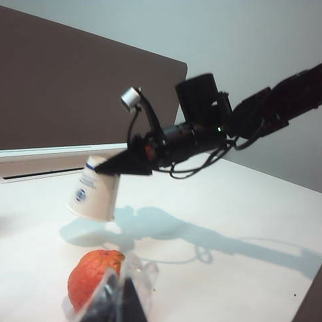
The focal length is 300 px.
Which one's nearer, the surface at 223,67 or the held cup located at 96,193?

That's the held cup located at 96,193.

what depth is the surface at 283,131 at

Looks like 132 cm.

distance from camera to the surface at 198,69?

Close to 149 cm.

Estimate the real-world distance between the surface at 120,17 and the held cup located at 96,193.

That's roughly 153 cm.

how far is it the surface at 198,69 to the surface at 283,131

The distance is about 49 cm.

